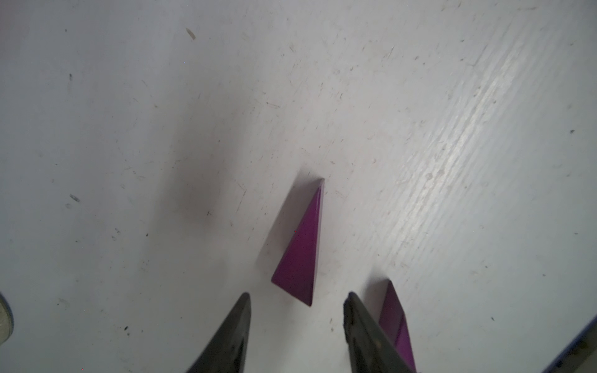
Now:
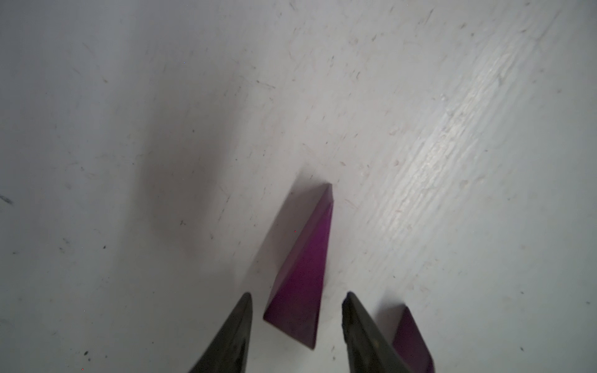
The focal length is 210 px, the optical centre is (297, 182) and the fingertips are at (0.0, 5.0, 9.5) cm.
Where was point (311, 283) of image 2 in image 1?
[306, 251]
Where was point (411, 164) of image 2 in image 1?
[386, 161]
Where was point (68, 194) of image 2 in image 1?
[121, 193]
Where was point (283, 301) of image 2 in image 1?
[286, 267]
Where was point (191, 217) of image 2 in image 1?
[215, 208]
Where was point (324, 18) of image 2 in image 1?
[315, 56]
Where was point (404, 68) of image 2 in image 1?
[375, 89]
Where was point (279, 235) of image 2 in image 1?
[284, 222]
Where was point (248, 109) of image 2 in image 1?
[260, 123]
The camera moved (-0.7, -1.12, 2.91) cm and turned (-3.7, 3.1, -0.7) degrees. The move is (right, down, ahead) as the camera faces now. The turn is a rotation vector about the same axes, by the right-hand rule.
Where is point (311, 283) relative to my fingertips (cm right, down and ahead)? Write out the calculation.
Match in image 1: (306, 251)
Lens distortion: small
With the camera's turn undone = (306, 251) rotated by (3.7, -3.1, 0.7) degrees = (294, 236)
Disparity in y = 236 - 283 = -47 px
Pixels from centre = 236 - 182 = 54 px
Depth = (focal length × move down - pixels from centre × move ahead) / disparity = (210 × (-1.12) - 54 × 2.91) / (-47) = (-235.2 - 157.14) / (-47) = -392.34 / (-47) = 8.3 cm
Right of the camera ≈ 0.6 cm
Down from the camera ≈ 3.8 cm
Offset = (right, down, depth) - fingertips = (0.6, 3.8, 8.3) - (0.0, 5.0, 9.5) = (0.6, -1.2, -1.2) cm
Between the fingers? maybe
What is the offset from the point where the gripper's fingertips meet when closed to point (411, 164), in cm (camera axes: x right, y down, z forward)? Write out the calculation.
Match in image 1: (386, 161)
Lens distortion: small
With the camera's turn undone = (386, 161) rotated by (3.7, -3.1, 0.7) degrees = (374, 149)
Disparity in x = 374 - 411 = -37 px
Pixels from centre = 374 - 297 = 77 px
Depth = (focal length × move right - pixels from centre × move ahead) / disparity = (210 × (-0.7) - 77 × 2.91) / (-37) = (-147 - 224.07) / (-37) = -371.07 / (-37) = 10.0 cm
Right of the camera = (x - centre x) × depth / focal length = (411 - 297) × 10.0 / 210 = 5.4 cm
Down from the camera = (y - centre y) × depth / focal length = (164 - 182) × 10.0 / 210 = -0.9 cm
Offset = (right, down, depth) - fingertips = (5.4, -0.9, 10.0) - (0.0, 5.0, 9.5) = (5.4, -5.9, 0.5) cm
Between the fingers? no
